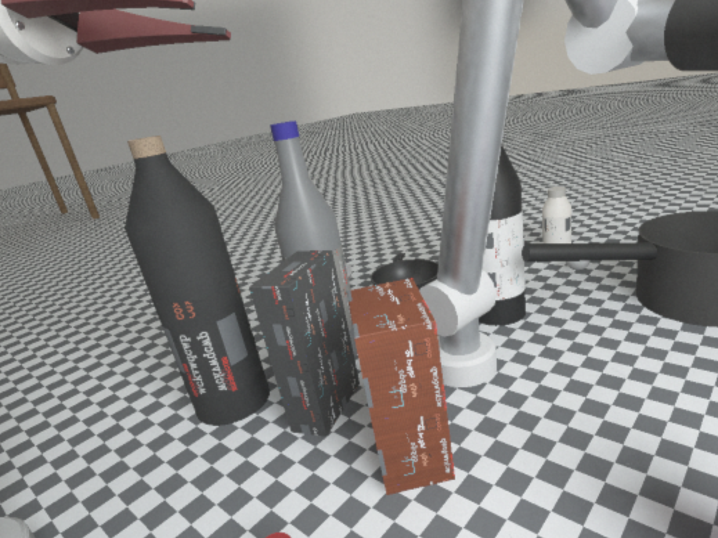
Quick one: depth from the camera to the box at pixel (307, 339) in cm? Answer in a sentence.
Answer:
In this image, the depth of the box at pixel (307, 339) is roughly 45.7 cm.
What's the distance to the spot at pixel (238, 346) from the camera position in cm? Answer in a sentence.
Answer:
Looking through the camera, the spot at pixel (238, 346) is about 52.6 cm away.
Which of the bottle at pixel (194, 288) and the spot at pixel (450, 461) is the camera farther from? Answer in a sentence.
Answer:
In terms of distance to the camera, between the bottle at pixel (194, 288) and the spot at pixel (450, 461) the larger belongs to the bottle at pixel (194, 288).
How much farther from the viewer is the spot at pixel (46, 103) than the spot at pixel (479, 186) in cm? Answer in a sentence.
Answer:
How much farther the spot at pixel (46, 103) is than the spot at pixel (479, 186) from the camera: 138.3 cm.
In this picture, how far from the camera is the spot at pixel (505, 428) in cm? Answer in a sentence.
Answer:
The spot at pixel (505, 428) appears at a camera distance of 45.1 cm.
